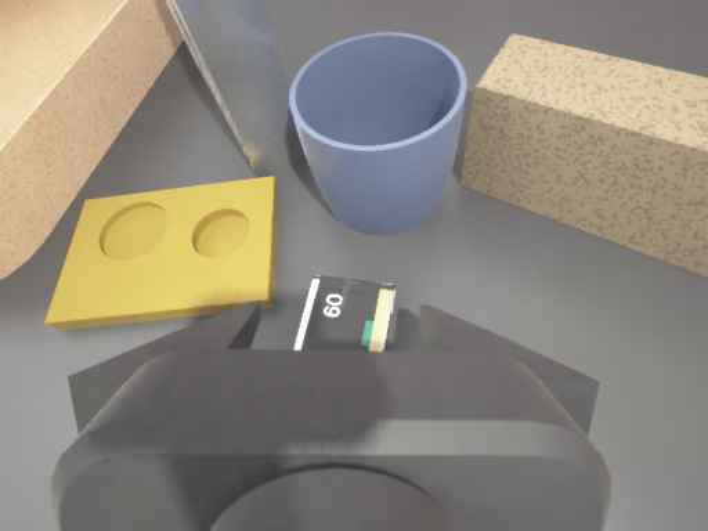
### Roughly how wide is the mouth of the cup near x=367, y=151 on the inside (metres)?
0.07

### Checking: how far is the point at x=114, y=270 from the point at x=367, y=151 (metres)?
0.16

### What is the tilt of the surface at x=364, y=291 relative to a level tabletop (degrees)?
0

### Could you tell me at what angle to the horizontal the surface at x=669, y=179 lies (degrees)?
90

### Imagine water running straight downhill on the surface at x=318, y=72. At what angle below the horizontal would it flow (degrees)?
90

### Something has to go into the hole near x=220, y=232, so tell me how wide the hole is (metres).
0.03

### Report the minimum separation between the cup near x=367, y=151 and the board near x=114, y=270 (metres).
0.03

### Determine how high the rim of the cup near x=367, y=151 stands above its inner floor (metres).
0.07

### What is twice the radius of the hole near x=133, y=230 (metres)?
0.04

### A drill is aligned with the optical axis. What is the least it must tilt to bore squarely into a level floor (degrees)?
30

